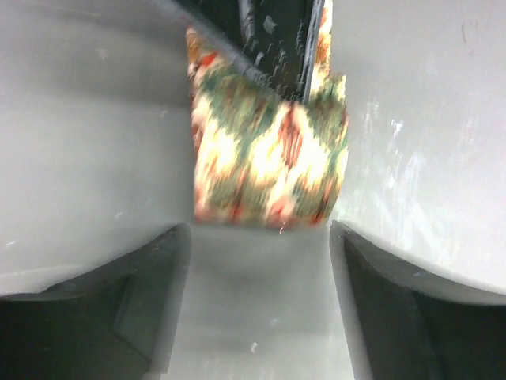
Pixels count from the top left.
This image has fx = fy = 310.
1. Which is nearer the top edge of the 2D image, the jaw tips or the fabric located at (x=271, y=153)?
The fabric located at (x=271, y=153)
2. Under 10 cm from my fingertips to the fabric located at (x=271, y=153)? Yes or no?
Yes
